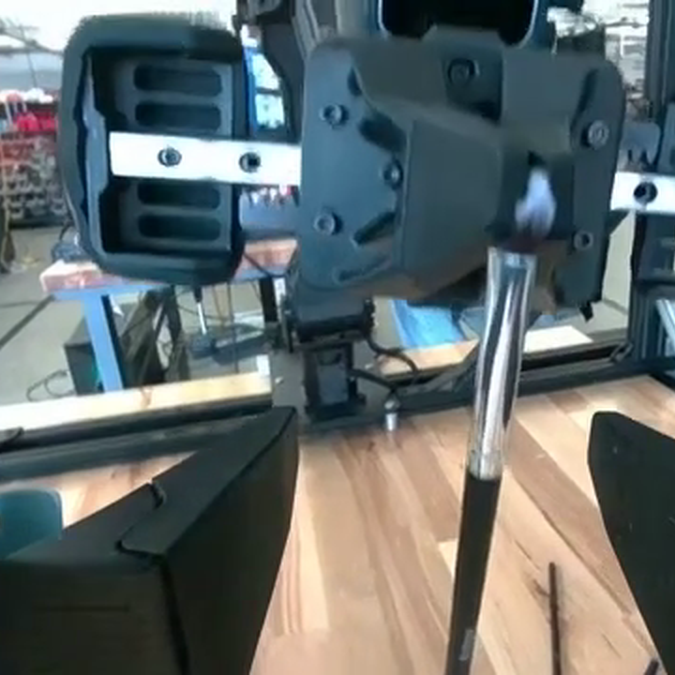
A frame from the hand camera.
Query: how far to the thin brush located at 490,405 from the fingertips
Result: 1.9 cm
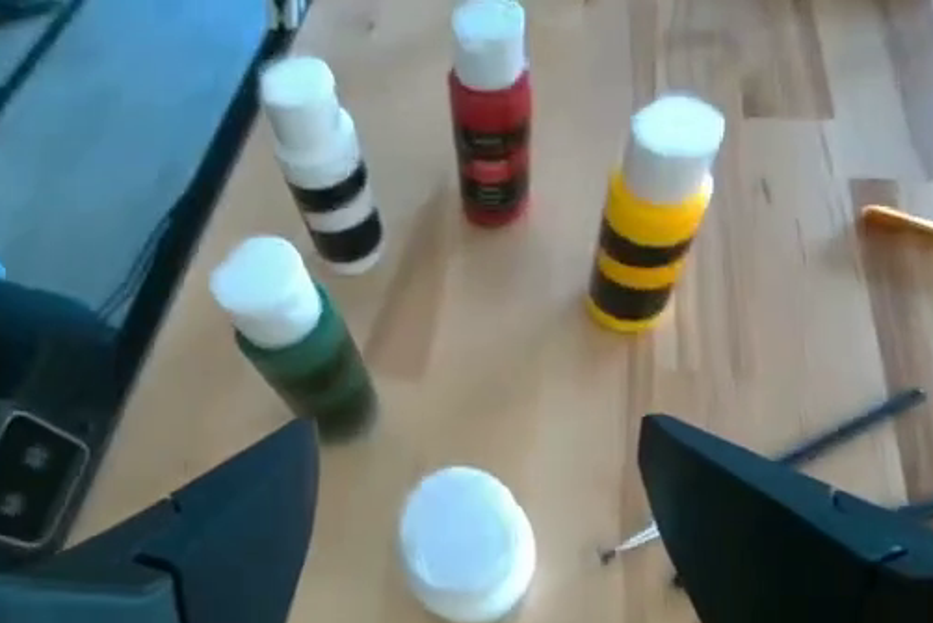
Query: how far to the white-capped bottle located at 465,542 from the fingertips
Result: 3.3 cm
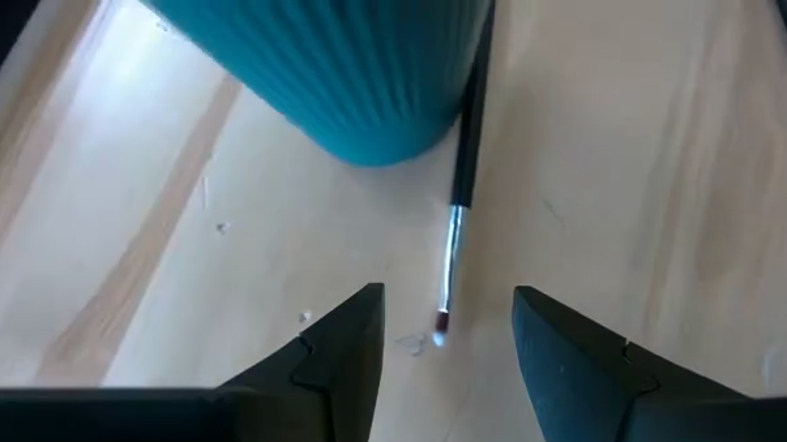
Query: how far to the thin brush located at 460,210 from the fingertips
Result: 3.2 cm
